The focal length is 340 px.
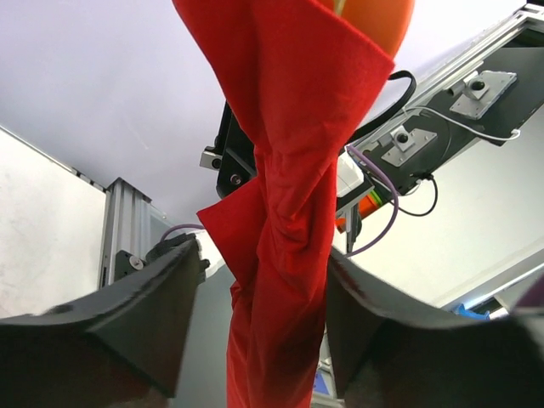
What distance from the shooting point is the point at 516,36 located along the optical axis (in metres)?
0.702

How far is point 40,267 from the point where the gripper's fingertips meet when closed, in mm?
426

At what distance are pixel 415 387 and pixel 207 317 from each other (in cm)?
69.3

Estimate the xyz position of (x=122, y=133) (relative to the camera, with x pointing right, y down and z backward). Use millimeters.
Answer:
(-294, -149, -663)

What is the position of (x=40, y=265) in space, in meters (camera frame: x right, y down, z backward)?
(-0.308, 0.078, -0.443)

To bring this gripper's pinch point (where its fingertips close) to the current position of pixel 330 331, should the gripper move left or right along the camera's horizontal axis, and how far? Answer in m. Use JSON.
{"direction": "right", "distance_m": 0.026}

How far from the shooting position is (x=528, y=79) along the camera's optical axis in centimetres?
65.8

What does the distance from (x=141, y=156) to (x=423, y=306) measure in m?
0.714

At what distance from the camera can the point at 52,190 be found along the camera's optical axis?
1.793 feet

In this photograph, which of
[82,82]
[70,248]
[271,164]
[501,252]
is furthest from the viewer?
[501,252]

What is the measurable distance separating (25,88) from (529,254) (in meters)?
2.354

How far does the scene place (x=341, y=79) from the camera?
64 millimetres

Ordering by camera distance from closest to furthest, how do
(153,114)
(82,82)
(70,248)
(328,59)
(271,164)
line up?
(328,59) → (271,164) → (70,248) → (82,82) → (153,114)

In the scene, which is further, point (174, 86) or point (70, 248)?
point (174, 86)

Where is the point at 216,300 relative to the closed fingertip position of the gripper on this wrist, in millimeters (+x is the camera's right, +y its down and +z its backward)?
(-120, 197, -623)

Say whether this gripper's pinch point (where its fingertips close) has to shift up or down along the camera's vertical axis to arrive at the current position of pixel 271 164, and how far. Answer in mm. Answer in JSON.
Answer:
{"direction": "up", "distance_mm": 29}

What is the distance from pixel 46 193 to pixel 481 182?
7.289 ft

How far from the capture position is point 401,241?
2155 millimetres

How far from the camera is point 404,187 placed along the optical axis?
0.719 metres

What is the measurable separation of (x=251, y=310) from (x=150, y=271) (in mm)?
39

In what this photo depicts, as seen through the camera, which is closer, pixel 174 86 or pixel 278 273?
pixel 278 273

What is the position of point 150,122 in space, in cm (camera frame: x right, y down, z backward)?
(-24.0, -17.0, -66.5)

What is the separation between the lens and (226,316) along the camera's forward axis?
0.765 m

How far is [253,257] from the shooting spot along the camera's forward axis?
4.71 inches

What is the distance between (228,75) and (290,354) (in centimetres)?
8.5

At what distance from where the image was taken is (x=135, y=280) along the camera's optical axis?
0.095 m

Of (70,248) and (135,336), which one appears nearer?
(135,336)
